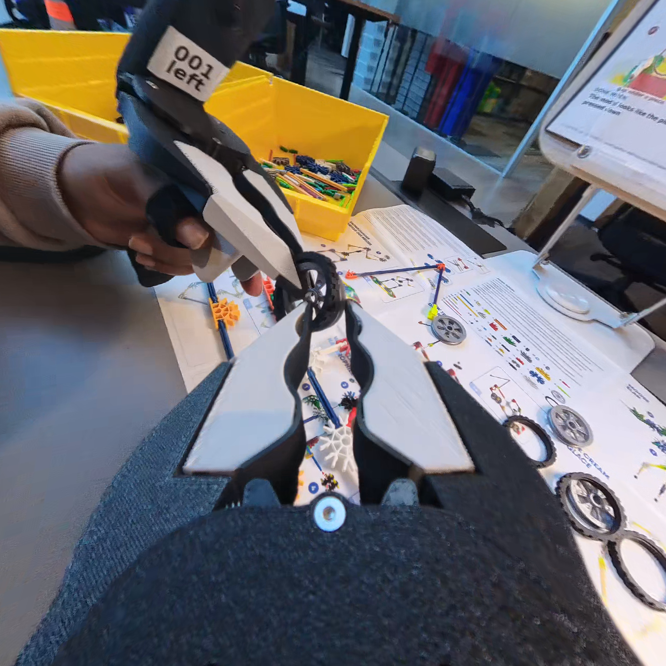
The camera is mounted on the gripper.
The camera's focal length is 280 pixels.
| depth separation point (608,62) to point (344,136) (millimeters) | 213 |
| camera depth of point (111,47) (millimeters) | 415 |
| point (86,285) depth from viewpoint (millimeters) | 245 |
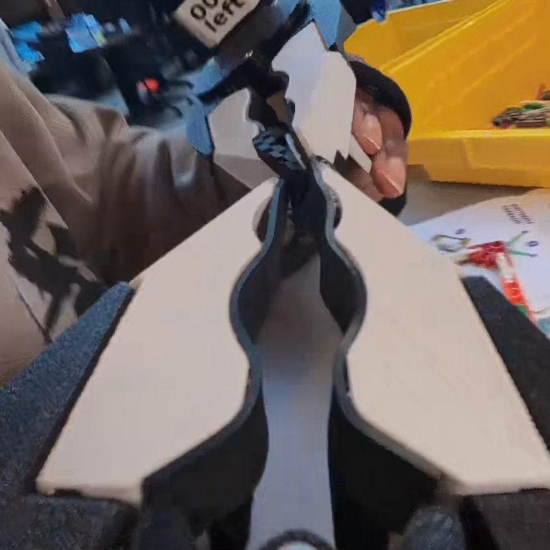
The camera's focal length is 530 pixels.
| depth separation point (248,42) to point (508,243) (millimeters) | 92 |
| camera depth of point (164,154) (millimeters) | 407 |
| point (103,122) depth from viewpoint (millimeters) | 442 |
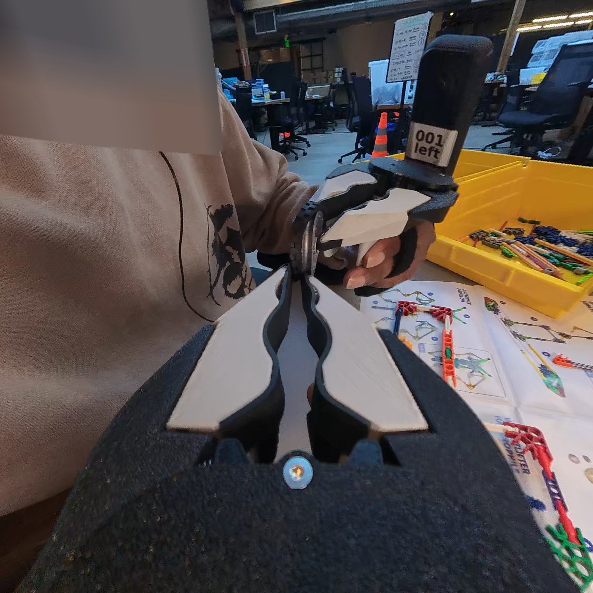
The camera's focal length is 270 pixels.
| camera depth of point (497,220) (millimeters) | 498 |
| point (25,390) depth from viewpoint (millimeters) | 151 |
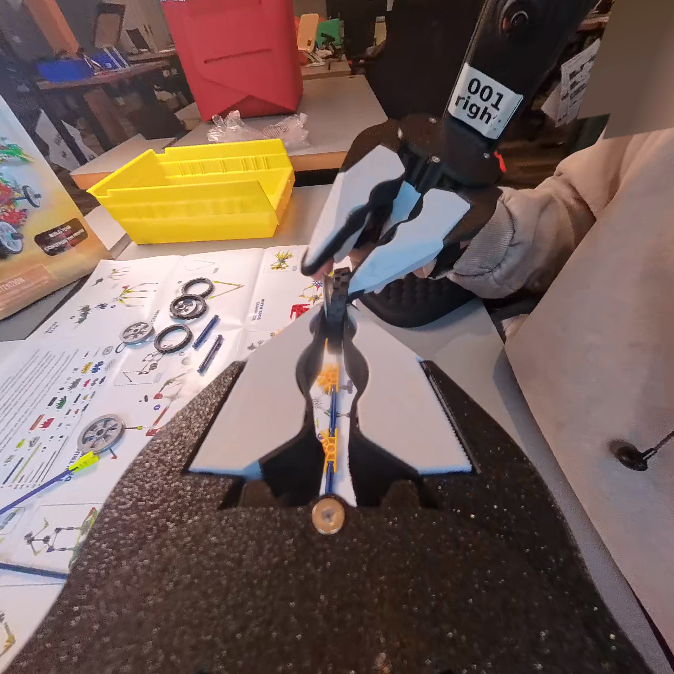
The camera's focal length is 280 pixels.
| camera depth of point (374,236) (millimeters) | 197 |
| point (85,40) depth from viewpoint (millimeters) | 2899 |
